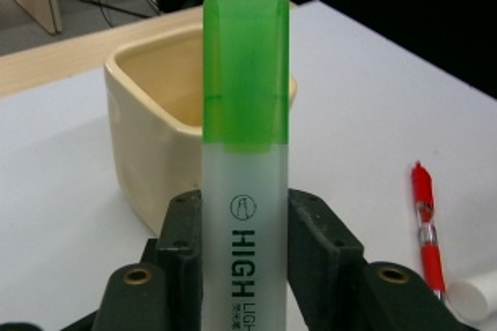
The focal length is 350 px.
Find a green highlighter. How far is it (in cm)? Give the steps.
Pixel: (246, 23)
Endpoints: (201, 194), (286, 195)
Size in the image = √((286 − 201)² + (195 − 194)²) = 85 px
Physical size ≈ 2.1 cm
Distance = focal length × physical size ÷ size in the image = 350 × 2.1 ÷ 85 = 8.6 cm
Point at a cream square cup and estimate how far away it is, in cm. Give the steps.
Pixel: (153, 67)
Endpoints: (153, 36), (153, 231)
Size in the image = 231 − 36 = 195 px
Physical size ≈ 12.1 cm
Distance = focal length × physical size ÷ size in the image = 350 × 12.1 ÷ 195 = 21.7 cm
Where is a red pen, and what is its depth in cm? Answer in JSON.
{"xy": [421, 179], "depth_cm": 30.8}
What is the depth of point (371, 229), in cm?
28.2
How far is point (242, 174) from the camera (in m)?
0.085
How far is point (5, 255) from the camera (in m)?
0.228
